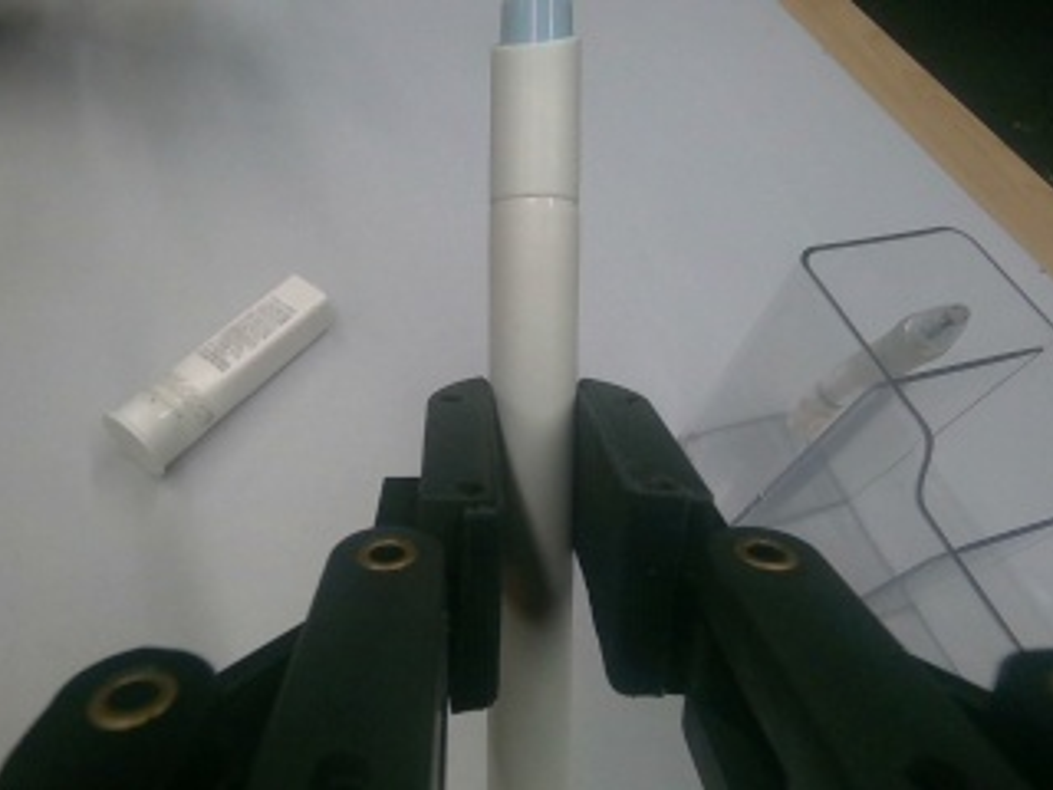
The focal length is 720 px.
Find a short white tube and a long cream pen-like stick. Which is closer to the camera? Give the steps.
Short white tube: at (222, 373), depth ~ 24.8 cm
Long cream pen-like stick: at (534, 281), depth ~ 9.6 cm
Depths: 9.6 < 24.8
Answer: long cream pen-like stick
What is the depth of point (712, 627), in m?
0.068
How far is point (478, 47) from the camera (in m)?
0.423
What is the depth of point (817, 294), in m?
0.193
